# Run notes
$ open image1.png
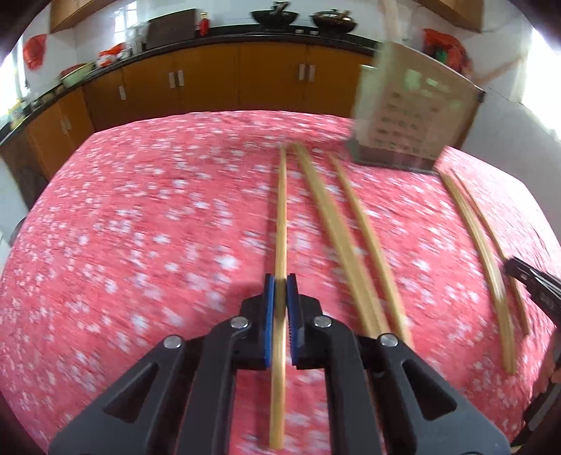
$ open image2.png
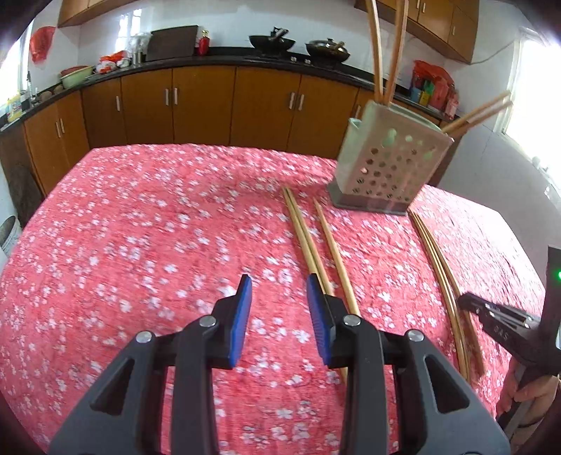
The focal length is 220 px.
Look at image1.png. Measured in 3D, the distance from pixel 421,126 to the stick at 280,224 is 191 millimetres.
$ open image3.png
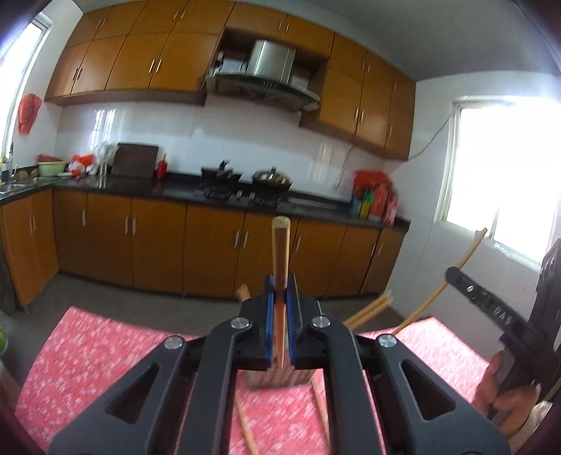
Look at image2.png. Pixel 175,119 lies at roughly 1123 millimetres from the camera.
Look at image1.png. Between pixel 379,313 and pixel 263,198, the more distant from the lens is pixel 263,198.
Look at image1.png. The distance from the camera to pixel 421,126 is 181 millimetres.
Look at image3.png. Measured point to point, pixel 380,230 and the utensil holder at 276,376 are 1728 millimetres apart.
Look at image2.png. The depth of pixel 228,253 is 198 millimetres.
